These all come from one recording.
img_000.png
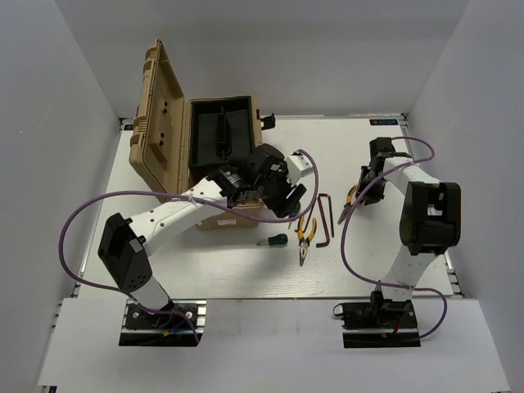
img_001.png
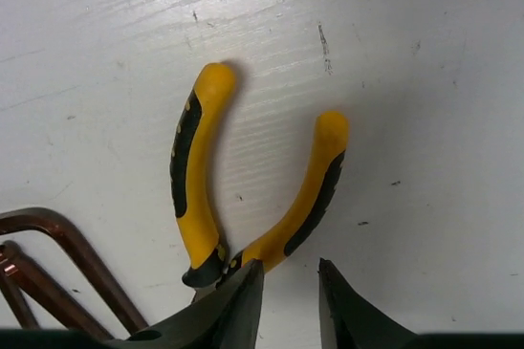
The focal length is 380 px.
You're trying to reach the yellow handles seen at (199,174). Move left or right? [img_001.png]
Left, as far as I can tell.
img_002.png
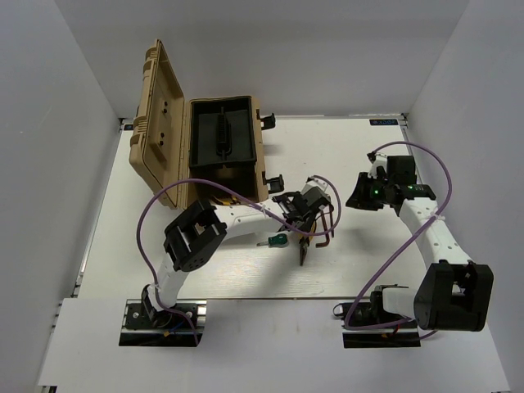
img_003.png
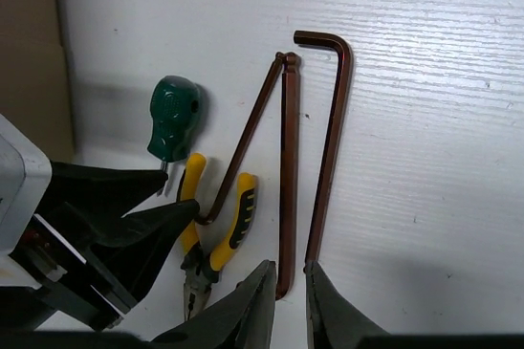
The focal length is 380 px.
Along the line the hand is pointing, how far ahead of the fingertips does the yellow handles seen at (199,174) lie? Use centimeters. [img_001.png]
1.8 cm or so.
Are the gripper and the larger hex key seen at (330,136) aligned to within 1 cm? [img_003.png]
No
